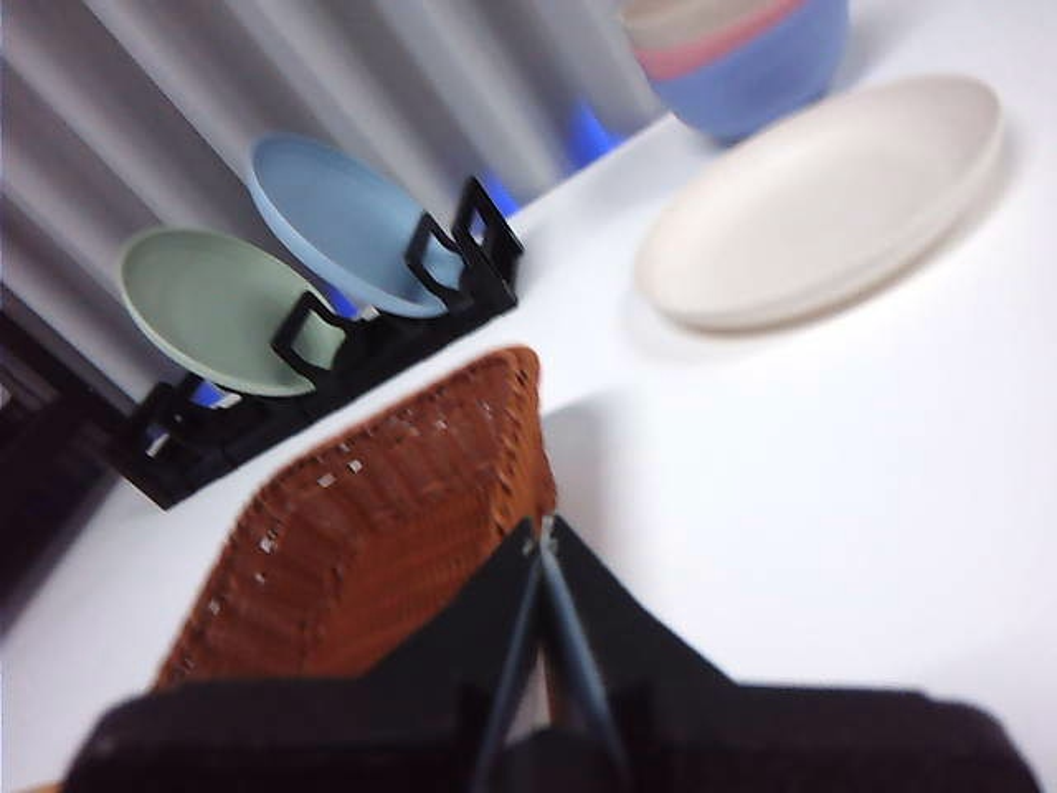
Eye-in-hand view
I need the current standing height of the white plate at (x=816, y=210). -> 31 mm
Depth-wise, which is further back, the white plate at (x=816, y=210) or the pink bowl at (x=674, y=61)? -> the pink bowl
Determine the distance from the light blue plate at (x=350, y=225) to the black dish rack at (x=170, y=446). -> 291 mm
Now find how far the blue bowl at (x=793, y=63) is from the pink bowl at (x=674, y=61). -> 78 mm
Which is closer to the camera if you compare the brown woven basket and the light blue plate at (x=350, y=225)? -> the brown woven basket
